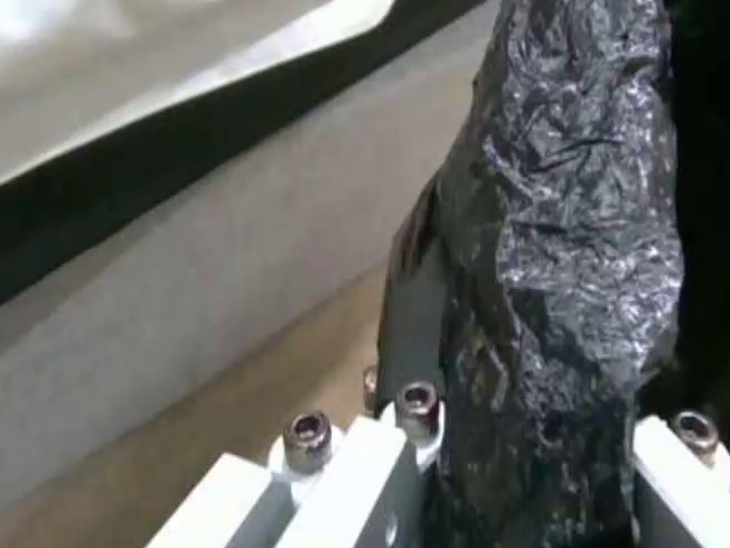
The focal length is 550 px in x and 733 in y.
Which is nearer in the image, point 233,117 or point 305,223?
point 233,117

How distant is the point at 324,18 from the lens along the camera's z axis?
0.257 metres

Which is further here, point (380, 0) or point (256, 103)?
point (256, 103)

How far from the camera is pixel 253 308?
0.449 metres

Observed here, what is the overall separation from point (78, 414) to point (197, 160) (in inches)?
6.20

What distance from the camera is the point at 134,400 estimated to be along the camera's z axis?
407 mm

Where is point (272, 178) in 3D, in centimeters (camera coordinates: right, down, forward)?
(-6.2, -4.9, 38.3)

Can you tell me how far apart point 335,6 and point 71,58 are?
12.8 centimetres

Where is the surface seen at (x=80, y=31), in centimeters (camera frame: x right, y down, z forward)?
(-7.7, -5.0, 15.6)

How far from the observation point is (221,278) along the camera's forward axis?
1.309 feet

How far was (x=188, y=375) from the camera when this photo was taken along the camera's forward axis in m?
0.435

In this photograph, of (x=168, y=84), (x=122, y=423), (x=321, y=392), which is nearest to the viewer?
(x=168, y=84)

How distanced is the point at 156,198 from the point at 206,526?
26.0 centimetres

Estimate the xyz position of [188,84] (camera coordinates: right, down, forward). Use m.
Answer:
(-0.068, -0.055, 0.218)

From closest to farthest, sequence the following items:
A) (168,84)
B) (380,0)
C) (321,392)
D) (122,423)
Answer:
(168,84) < (380,0) < (122,423) < (321,392)

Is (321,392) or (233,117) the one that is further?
(321,392)

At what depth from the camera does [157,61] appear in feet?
0.629

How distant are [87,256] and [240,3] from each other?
0.165m

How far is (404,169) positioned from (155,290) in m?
0.241

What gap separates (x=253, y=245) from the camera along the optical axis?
1.334ft

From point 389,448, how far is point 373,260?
471 mm

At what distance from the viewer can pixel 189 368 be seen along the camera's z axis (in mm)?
431

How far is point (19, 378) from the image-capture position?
12.83 inches
